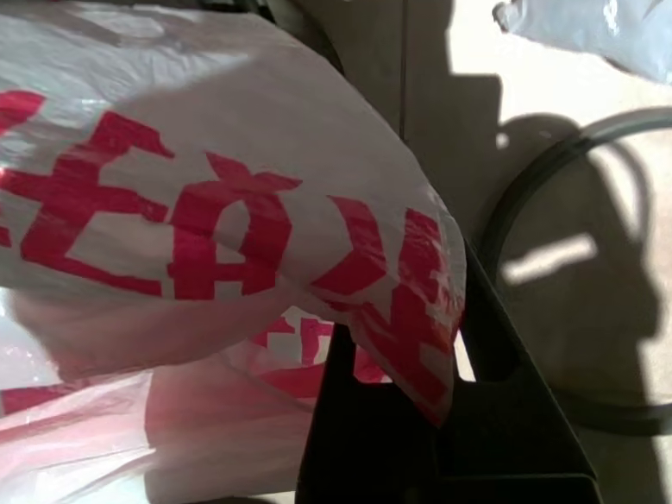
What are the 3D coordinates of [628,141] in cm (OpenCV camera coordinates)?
(20.3, -7.7, 37.3)

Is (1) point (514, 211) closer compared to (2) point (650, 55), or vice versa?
(2) point (650, 55)

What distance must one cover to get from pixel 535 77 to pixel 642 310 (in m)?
0.196

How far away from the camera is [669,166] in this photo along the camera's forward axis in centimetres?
37.4

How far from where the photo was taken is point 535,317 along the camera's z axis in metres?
0.431

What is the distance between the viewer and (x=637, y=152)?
1.230 ft

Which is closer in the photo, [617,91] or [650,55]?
[650,55]

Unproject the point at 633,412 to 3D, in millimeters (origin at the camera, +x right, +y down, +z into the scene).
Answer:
(242, 131, 445)

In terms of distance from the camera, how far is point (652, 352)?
16.73 inches

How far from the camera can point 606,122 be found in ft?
1.216

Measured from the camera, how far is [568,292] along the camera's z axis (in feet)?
1.375

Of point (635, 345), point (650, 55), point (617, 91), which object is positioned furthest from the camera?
point (635, 345)

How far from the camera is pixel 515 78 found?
0.370 metres

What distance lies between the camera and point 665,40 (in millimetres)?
285

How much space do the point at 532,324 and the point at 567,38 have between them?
21.9cm

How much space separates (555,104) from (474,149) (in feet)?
0.206

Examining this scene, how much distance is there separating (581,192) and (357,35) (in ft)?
0.637

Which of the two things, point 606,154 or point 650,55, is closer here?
point 650,55

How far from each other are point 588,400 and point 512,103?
0.819 feet

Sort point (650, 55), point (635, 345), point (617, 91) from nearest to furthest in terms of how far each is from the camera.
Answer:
point (650, 55), point (617, 91), point (635, 345)

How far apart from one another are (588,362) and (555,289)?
7.1 centimetres

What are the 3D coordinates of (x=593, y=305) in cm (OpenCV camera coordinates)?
(19.7, 4.1, 41.9)

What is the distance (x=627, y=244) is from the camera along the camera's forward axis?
0.398 metres
